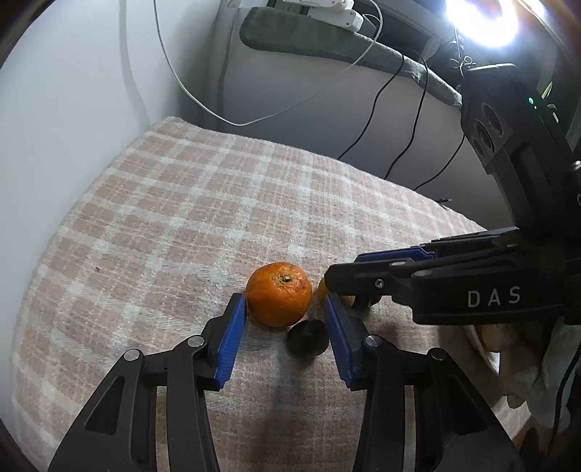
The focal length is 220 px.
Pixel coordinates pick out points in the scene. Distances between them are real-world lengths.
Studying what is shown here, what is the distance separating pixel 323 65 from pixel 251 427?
0.446 m

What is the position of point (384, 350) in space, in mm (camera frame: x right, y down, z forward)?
(35, 39, 68)

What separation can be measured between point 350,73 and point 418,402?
417mm

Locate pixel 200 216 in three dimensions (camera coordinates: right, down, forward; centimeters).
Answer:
(-6.7, -1.9, 16.5)

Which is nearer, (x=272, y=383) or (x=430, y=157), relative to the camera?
(x=272, y=383)

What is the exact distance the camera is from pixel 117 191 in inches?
6.07

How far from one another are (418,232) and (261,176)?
191mm

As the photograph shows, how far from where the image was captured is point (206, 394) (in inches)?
3.61

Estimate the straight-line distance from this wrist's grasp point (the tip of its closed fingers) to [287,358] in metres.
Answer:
0.036

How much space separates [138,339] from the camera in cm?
9.7

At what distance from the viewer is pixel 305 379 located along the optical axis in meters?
0.111

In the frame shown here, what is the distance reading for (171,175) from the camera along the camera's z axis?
0.605 feet

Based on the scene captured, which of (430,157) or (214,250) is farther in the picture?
(430,157)

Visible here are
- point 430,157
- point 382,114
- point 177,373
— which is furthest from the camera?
point 430,157

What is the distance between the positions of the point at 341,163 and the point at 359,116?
6.24 inches

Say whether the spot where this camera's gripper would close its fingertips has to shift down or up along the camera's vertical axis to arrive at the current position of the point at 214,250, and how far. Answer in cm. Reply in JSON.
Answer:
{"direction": "up", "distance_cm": 2.9}

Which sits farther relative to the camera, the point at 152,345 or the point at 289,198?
the point at 289,198

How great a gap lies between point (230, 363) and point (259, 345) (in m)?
0.043

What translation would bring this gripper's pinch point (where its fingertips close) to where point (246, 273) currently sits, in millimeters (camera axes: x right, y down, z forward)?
(-26, -14, 16)

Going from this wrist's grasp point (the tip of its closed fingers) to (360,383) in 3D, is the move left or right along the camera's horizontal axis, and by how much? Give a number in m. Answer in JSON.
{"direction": "right", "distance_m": 0.026}

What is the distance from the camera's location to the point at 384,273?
101mm

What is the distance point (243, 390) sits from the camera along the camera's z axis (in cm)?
9.9

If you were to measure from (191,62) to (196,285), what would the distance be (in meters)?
0.338

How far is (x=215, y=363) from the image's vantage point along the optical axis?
0.225 feet

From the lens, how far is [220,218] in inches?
6.67

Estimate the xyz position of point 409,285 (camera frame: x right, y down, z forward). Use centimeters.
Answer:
(4.8, 1.7, 7.7)

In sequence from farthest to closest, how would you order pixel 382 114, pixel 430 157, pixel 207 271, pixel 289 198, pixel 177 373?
1. pixel 430 157
2. pixel 382 114
3. pixel 289 198
4. pixel 207 271
5. pixel 177 373
